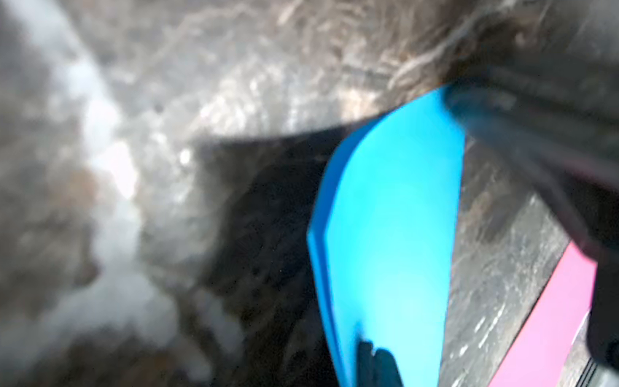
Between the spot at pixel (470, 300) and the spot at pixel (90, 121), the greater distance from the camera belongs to the spot at pixel (470, 300).
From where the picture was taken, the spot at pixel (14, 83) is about 0.045 m away.
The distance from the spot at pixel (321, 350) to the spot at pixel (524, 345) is 0.152 m.
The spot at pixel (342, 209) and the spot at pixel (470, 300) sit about 0.087 m from each other.
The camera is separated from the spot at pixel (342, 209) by 0.079 m.
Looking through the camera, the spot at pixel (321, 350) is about 0.101 m away.
